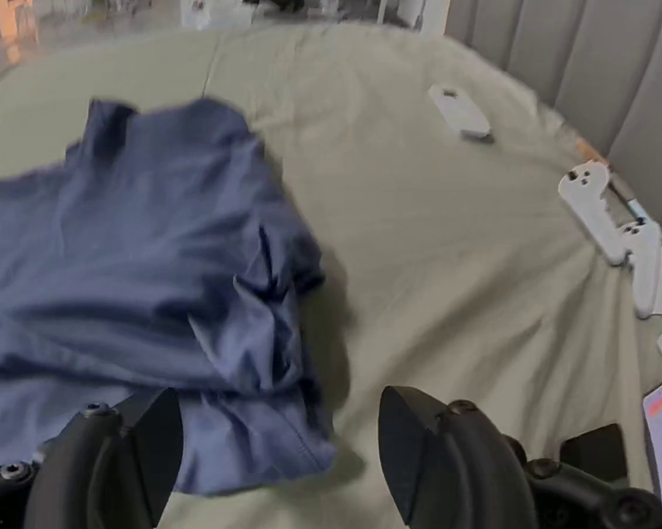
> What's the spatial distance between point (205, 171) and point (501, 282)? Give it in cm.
roughly 23.4 cm
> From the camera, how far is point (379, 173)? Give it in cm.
The camera is 27.6 cm from point (379, 173).
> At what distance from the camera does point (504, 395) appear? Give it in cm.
Estimated at 17.5 cm.
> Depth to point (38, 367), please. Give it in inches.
Its depth is about 5.1 in.
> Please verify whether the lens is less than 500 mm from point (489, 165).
Yep
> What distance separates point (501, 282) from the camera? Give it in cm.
The camera is 22.5 cm from point (501, 282).
